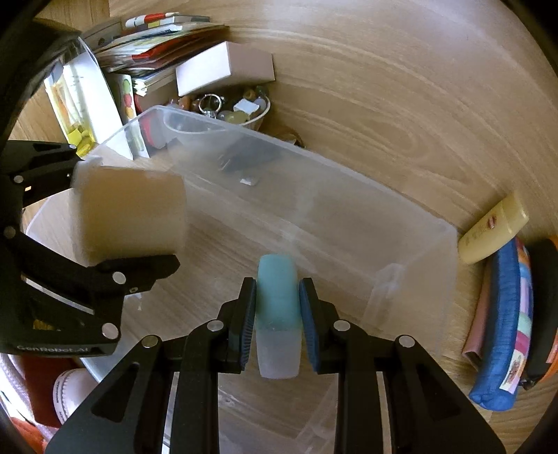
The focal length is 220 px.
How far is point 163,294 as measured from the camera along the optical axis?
0.143 metres

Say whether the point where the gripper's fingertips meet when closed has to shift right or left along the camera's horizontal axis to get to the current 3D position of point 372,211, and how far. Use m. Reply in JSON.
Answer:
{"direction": "right", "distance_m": 0.059}

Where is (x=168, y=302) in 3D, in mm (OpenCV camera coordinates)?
(-79, 52, 140)

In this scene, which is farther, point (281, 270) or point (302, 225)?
point (302, 225)

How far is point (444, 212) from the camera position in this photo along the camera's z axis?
0.642 ft

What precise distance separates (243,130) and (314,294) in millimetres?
107

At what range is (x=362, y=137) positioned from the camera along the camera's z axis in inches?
7.62

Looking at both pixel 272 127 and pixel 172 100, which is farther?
pixel 272 127

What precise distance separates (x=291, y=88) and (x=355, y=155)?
0.100 metres

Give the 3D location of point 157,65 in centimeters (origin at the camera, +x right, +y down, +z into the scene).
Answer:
(-10.5, -14.9, 12.8)

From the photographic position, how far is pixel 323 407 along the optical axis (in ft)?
0.358

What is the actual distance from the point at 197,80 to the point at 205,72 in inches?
0.52

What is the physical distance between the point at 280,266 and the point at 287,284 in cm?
1.4

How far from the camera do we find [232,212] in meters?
0.184

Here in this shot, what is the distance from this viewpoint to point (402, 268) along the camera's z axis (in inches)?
5.53

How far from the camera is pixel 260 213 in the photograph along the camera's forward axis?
18.4 cm

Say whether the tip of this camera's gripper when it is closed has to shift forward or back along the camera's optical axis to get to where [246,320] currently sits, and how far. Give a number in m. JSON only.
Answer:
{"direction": "back", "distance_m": 0.046}

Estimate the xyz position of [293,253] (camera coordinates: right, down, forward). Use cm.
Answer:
(1.4, 1.6, 16.8)

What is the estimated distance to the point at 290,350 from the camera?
0.318ft

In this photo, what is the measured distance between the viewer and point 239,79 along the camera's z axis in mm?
152

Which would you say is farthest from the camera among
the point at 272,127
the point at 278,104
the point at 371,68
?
the point at 272,127

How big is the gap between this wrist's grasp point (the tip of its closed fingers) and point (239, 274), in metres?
0.039

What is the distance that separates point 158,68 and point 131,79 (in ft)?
0.093

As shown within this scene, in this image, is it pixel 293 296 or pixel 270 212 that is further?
pixel 270 212

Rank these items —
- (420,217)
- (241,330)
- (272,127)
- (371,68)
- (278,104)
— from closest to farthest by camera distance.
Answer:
(241,330) < (420,217) < (371,68) < (278,104) < (272,127)

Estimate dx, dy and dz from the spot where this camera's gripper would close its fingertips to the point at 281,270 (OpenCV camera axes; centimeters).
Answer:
(0.3, -1.5, -0.5)

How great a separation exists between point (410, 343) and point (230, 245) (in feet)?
0.461
